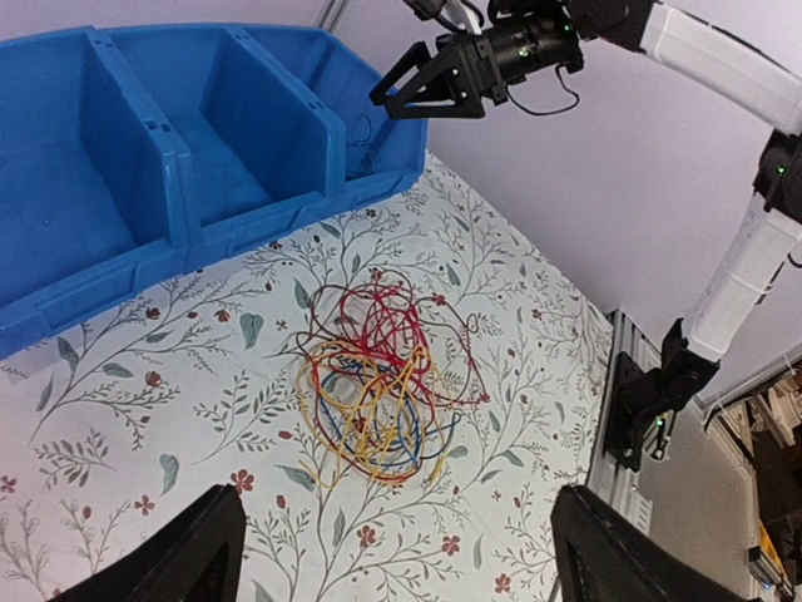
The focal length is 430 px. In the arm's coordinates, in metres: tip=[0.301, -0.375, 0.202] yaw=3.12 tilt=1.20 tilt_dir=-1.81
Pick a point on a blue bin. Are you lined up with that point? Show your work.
Blue bin: at (93, 232)
Spot straight below the gripper: (245, 553)
Gap right in the picture ~ -0.177 m
Gap up in the picture ~ 0.201 m
Picture right, in the arm's axes = (cos(yaw), sin(yaw)) = (cos(3.12), sin(3.12)) = (-1.000, 0.022)
Picture up, in the arm's axes = (-sin(yaw), cos(yaw)) = (-0.022, -1.000)
Move = gap right * picture right + gap up * picture up = -0.177 * (-1.000, 0.022) + 0.201 * (-0.022, -1.000) = (0.173, -0.205) m
New position = tip + move = (0.301, -0.375) + (0.173, -0.205) = (0.474, -0.580) m
Distance to move = sqrt(0.173**2 + (-0.205)**2) = 0.268 m
Lined up (within 0.02 m)? 0.268 >= 0.02, so no
